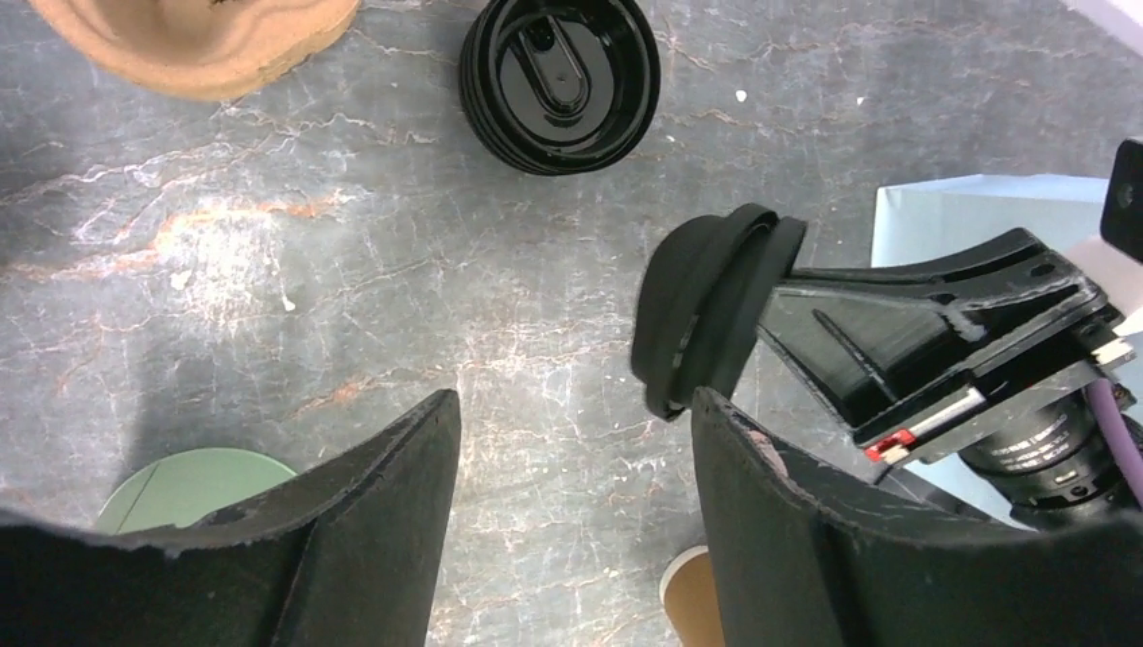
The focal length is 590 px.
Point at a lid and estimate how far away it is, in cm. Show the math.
Location: (557, 57)
Endpoints: (461, 87), (658, 87)
Span in pixels = 658 - 461 = 197 px
Physical span ~ 9.3 cm
Distance from the camera = focal length * physical span / span in pixels = 590 * 9.3 / 197 = 27.9 cm
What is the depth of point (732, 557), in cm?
10.2
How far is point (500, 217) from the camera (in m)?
0.326
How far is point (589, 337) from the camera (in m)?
0.368
